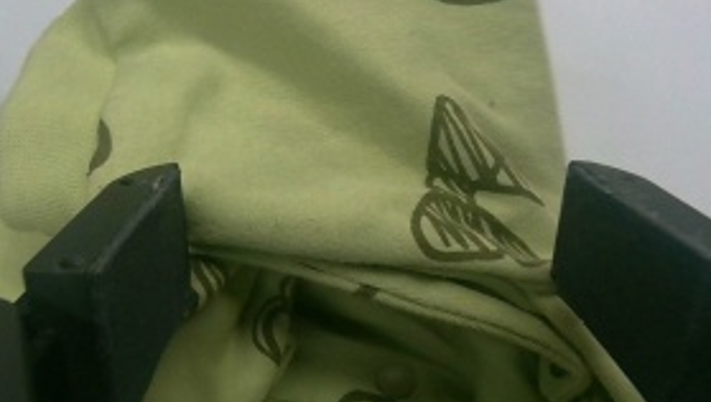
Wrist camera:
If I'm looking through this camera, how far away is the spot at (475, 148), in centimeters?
11.8
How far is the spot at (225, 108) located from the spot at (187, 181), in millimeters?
26
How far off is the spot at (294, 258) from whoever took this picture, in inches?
4.1
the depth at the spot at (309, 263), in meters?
0.104
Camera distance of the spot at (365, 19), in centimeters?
12.7
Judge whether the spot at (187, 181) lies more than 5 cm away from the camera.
yes
